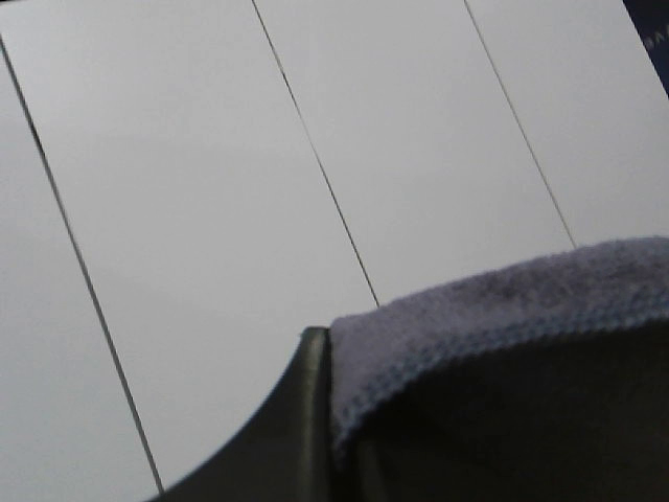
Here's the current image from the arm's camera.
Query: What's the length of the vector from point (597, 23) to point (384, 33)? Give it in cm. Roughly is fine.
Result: around 46 cm
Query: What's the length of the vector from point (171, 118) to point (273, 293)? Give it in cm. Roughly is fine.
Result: around 30 cm
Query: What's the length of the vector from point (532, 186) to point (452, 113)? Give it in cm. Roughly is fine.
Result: around 20 cm
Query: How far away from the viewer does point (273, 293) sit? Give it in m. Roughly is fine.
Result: around 0.78 m
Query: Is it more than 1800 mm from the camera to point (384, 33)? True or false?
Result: false
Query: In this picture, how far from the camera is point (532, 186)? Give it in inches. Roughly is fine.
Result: around 37 in
